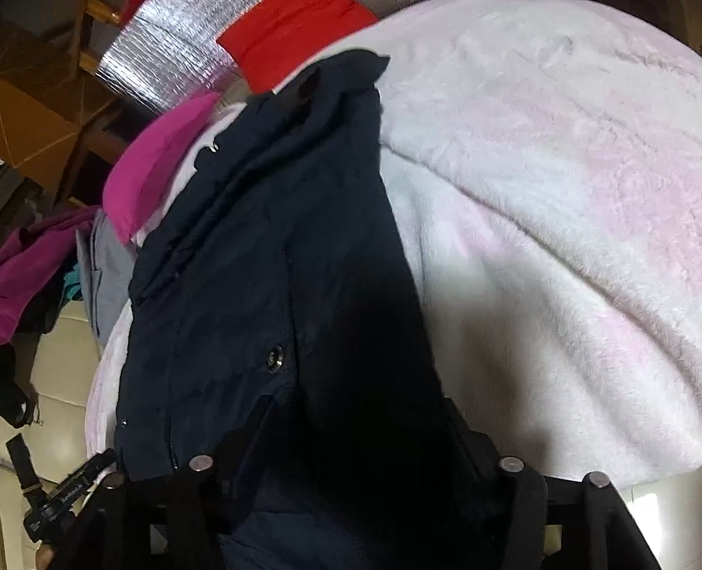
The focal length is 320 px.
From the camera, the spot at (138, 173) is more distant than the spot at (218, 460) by fifty centimetres.
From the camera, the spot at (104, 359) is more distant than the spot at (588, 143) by fifty-one centimetres.
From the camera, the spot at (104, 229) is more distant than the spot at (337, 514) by sixty-two centimetres.
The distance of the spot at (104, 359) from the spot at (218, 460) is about eighty-four centimetres.
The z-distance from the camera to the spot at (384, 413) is twelve centimetres.
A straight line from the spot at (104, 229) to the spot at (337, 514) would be one hundred one centimetres long.
